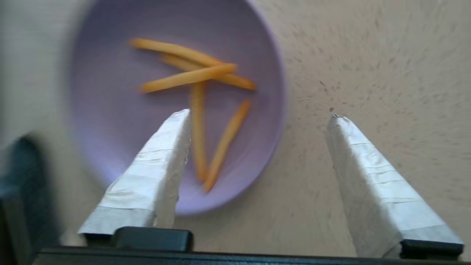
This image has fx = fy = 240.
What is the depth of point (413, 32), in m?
0.163
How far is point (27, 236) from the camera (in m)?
0.246
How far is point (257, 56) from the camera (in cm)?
19.1
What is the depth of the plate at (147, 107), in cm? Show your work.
True size ≈ 18.8 cm
Opposite edges: (71, 107), (284, 107)
Size in the image = 284 − 71 = 213 px
Depth = focal length × true size ÷ size in the image = 240 × 18.8 ÷ 213 = 21.2 cm
